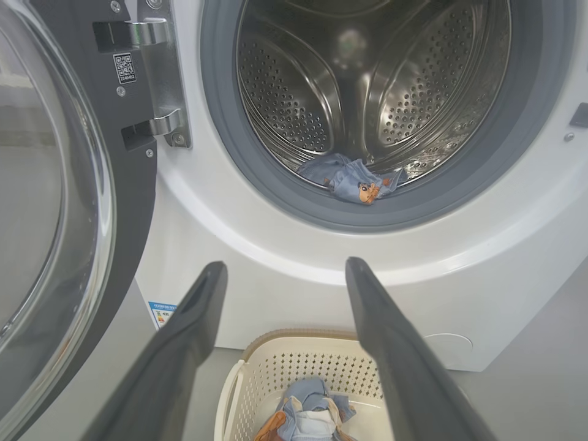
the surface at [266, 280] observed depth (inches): 16.2
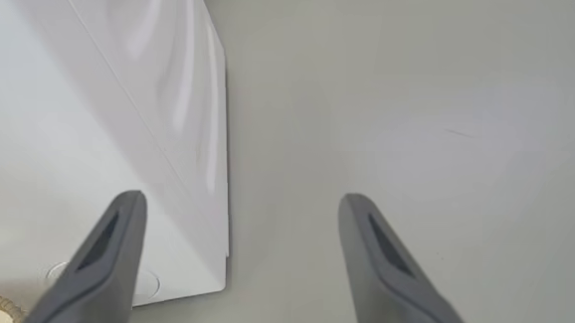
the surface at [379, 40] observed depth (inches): 26.3
